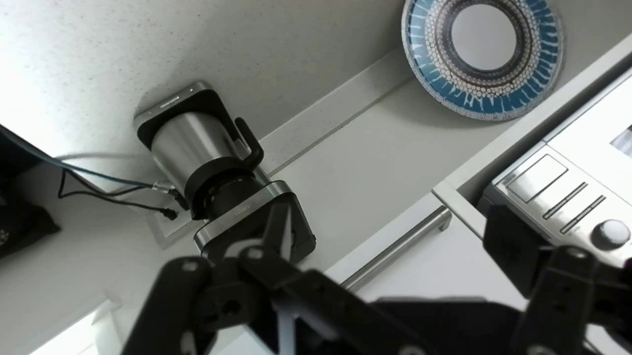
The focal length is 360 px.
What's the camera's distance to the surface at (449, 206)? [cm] 40.1 cm
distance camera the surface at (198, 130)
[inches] 27.6 in
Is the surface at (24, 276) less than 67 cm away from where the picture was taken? no
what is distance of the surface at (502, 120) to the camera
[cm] 92.8 cm
